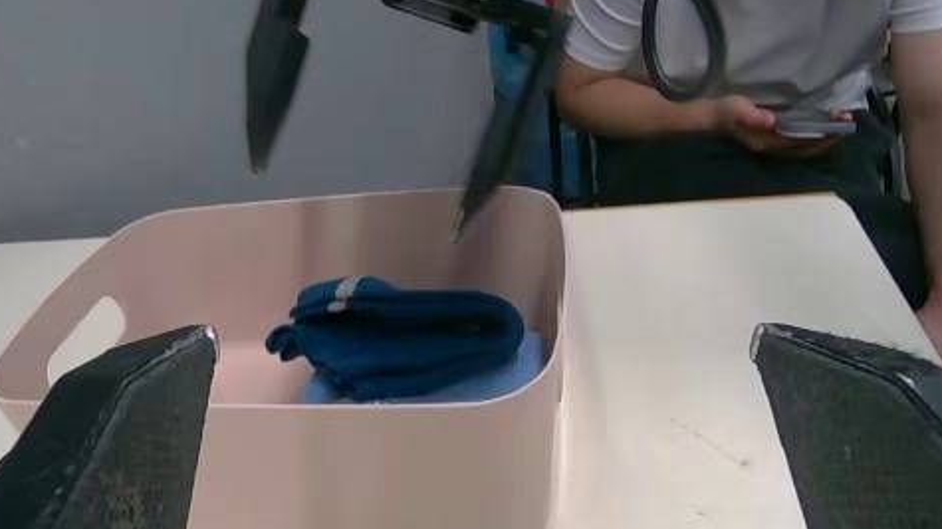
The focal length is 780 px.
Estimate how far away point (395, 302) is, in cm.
35.4
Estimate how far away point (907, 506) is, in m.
0.07
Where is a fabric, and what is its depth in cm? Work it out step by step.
Position in the image: (383, 343)
Edge pixels: (278, 328), (512, 358)
Size in the image = √((512 - 278)² + (358 - 328)²) = 236 px
True size ≈ 11.0 cm
Depth = focal length · true size / size in the image = 780 · 11.0 / 236 = 36.4 cm
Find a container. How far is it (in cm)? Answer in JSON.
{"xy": [326, 482], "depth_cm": 29.0}
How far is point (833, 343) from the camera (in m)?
0.08
